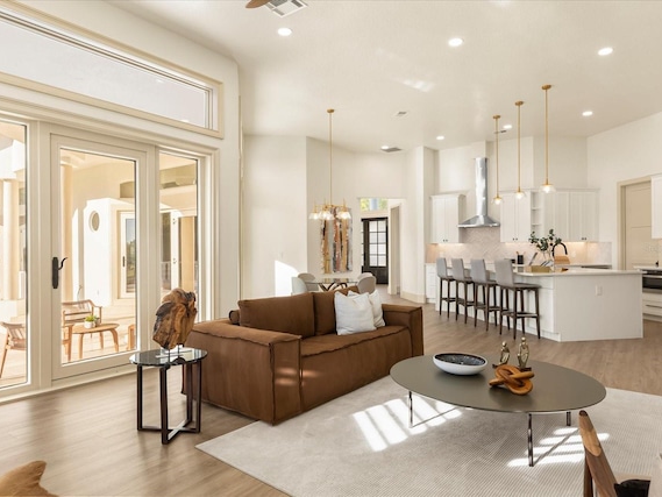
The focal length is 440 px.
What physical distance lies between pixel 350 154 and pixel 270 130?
2344 mm

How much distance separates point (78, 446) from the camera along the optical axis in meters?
2.72

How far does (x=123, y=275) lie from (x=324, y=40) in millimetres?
3323

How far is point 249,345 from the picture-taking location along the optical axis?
3.12 meters

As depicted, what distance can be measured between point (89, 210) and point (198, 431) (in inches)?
97.9

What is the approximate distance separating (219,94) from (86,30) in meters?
1.53

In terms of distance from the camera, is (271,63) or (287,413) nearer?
(287,413)

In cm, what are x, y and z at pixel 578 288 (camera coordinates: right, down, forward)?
(333, 53, 605)

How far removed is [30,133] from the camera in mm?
3671

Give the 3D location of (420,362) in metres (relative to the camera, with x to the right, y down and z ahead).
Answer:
(0.68, 0.87, 3.40)

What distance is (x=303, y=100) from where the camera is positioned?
688cm

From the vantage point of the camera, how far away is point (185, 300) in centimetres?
295

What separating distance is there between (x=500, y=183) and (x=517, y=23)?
527cm

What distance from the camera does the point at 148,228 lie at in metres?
4.58

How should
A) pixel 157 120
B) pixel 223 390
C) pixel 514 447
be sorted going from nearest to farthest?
pixel 514 447 < pixel 223 390 < pixel 157 120

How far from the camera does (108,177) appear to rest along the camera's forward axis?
432 cm

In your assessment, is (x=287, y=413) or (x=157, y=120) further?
(x=157, y=120)

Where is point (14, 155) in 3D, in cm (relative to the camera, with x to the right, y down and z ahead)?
(-270, -79, 366)

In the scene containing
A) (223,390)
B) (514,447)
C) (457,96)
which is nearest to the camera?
(514,447)

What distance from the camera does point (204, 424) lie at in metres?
3.09

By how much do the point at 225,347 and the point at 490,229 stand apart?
7790 mm

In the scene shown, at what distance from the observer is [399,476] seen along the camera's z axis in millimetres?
2398

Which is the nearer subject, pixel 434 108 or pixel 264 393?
pixel 264 393
